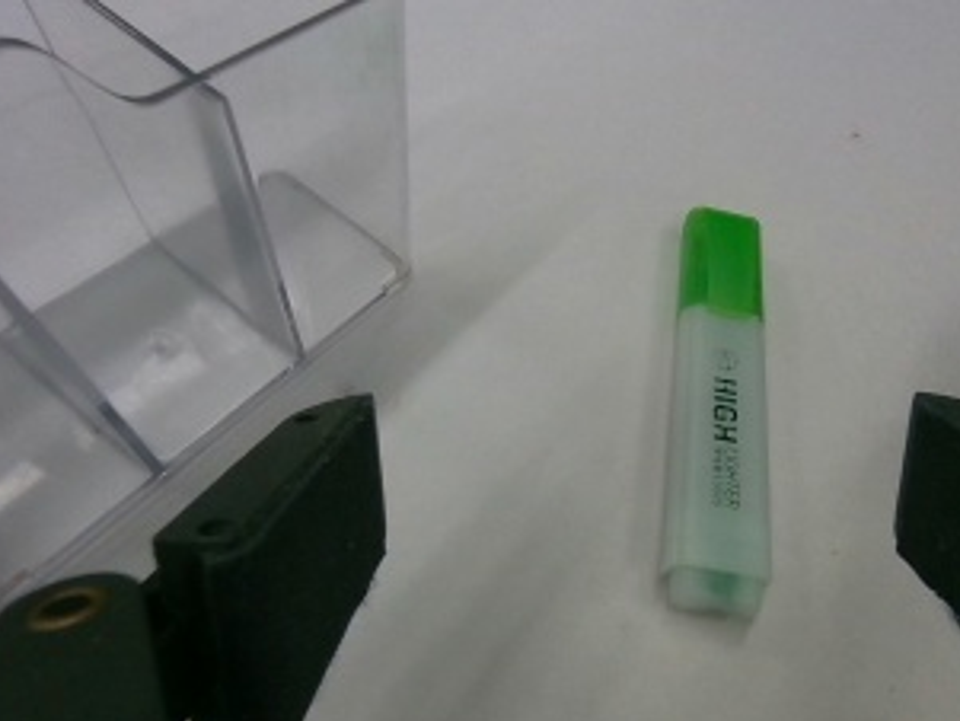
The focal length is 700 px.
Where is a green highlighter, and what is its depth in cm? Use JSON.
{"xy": [716, 547], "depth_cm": 15.7}
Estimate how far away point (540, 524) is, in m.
0.17
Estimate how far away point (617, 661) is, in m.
0.15
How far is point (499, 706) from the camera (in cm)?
14.6
